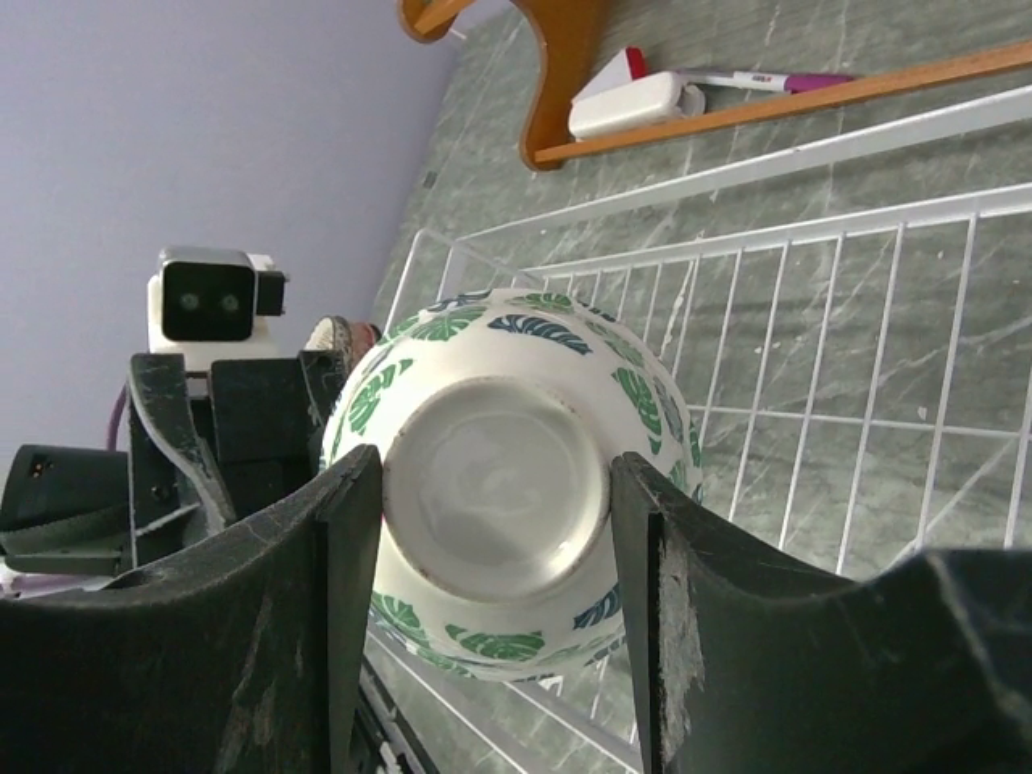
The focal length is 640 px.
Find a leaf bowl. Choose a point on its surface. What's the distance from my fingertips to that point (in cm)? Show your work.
Where the fingertips would meet: at (514, 454), depth ≈ 14.9 cm
Leaf bowl: at (495, 402), depth ≈ 14.9 cm
Ahead = object depth - fingertip depth = 14.9 - 14.9 = 0.0 cm
Right of the fingertips ≈ -0.4 cm
Down from the fingertips ≈ -1.2 cm
Distance = √(ahead² + right² + down²) = √(0.0² + (-0.4)² + (-1.2)²) = 1.3 cm
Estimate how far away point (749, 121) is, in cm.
38.3
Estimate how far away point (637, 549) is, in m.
0.109
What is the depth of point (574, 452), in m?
0.150
